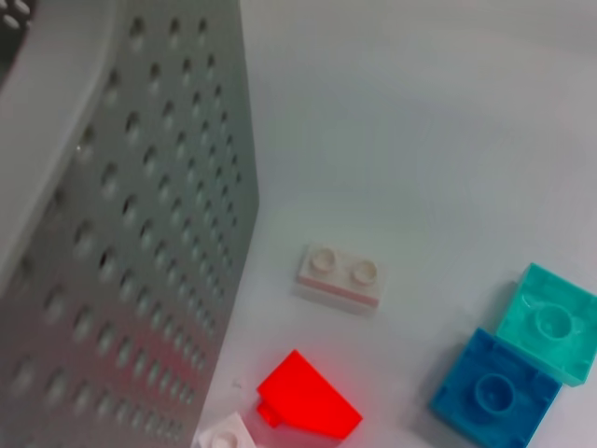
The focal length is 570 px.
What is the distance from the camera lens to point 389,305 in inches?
8.47

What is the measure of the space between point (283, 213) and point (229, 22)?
109mm

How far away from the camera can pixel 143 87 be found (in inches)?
3.69

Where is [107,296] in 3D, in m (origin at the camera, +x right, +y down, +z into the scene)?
(-0.032, 0.012, 0.098)

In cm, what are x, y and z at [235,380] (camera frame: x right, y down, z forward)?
(-2.0, 5.5, 20.6)

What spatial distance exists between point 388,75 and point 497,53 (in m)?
0.051

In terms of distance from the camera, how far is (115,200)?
0.093 metres

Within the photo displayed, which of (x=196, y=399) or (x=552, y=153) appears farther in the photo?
(x=552, y=153)

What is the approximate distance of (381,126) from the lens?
0.247m

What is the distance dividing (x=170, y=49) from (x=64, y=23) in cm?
3.6

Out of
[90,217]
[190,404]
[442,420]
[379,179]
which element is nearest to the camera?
[90,217]

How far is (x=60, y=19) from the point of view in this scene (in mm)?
67

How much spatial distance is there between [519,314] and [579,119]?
0.318 ft

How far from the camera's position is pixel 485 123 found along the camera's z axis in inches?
9.68

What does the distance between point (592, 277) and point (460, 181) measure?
61 millimetres

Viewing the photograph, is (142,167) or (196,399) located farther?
(196,399)

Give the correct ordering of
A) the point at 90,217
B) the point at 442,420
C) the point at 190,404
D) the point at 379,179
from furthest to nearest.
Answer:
the point at 379,179
the point at 442,420
the point at 190,404
the point at 90,217

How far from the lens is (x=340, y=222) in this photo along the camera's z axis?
23.0 centimetres

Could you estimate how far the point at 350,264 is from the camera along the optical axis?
0.696ft

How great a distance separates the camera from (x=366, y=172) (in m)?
0.238

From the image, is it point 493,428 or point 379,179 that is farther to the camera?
point 379,179

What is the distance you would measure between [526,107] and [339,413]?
0.507 ft

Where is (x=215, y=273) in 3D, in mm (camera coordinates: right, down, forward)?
(-23, 13, 166)
